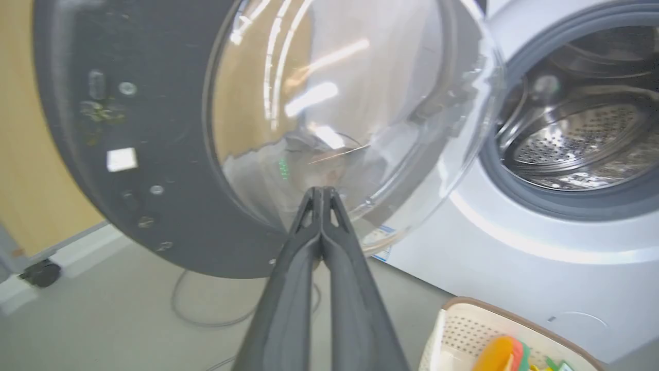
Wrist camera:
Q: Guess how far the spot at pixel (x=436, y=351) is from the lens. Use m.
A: ~0.376 m
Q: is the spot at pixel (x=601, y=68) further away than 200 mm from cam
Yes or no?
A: yes
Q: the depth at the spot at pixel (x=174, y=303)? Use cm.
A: ~57.3 cm
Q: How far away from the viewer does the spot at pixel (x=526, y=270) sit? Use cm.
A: ~49.4 cm
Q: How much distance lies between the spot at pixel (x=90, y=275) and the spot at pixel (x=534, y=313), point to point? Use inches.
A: ~41.3 in
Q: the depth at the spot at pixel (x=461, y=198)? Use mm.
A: ~508 mm
